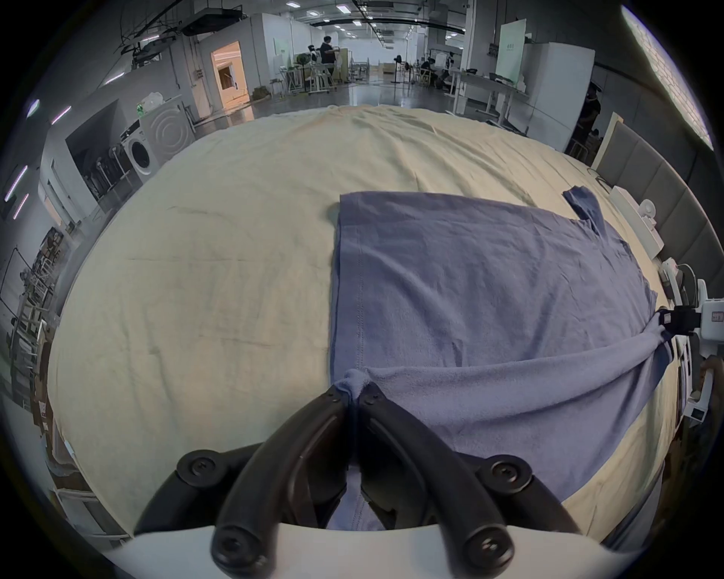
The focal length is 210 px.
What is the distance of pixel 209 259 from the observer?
203mm

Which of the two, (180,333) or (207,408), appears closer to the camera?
(207,408)

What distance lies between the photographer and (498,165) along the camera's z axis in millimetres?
322

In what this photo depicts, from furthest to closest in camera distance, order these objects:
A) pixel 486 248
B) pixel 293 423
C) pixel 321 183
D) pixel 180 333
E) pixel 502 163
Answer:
pixel 502 163
pixel 321 183
pixel 486 248
pixel 180 333
pixel 293 423

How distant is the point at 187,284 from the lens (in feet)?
0.61

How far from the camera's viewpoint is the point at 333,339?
0.16 metres

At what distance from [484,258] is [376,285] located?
0.384 ft

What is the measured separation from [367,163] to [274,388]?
1.063ft

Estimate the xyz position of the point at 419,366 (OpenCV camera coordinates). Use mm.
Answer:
(40, 53, 140)

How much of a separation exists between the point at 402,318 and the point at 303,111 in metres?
0.84

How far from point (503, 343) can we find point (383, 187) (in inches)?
8.97

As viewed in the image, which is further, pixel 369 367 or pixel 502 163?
pixel 502 163

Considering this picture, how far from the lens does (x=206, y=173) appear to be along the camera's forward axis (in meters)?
0.34

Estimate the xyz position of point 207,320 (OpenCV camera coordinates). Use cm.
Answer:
(-14.4, 2.8, 16.4)

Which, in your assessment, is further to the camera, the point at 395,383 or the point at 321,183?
the point at 321,183

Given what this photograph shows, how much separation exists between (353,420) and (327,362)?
0.07 meters

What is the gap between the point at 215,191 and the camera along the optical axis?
28.6 cm

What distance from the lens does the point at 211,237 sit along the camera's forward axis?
0.731 feet

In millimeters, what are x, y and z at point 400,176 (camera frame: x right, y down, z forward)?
(54, -162, 274)

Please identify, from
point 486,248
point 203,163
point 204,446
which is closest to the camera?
point 204,446

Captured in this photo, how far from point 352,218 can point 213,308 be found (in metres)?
0.17

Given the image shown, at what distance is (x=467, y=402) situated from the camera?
120 mm

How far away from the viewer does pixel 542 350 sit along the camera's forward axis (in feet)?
0.47
